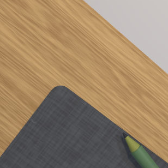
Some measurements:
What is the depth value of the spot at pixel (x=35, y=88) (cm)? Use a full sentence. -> The spot at pixel (x=35, y=88) has a depth from the camera of 37.4 centimetres.
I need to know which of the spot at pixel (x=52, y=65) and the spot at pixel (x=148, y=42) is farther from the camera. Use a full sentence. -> Between the spot at pixel (x=148, y=42) and the spot at pixel (x=52, y=65), the one that lies farther from the camera is the spot at pixel (x=148, y=42).
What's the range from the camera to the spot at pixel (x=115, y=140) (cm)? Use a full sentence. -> The spot at pixel (x=115, y=140) is at a depth of 36.7 centimetres.
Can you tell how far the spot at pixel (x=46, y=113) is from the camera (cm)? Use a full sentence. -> The distance from the camera to the spot at pixel (x=46, y=113) is 37.5 centimetres.
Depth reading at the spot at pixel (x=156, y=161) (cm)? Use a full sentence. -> Relative to the camera, the spot at pixel (x=156, y=161) sits at a depth of 36.3 centimetres.
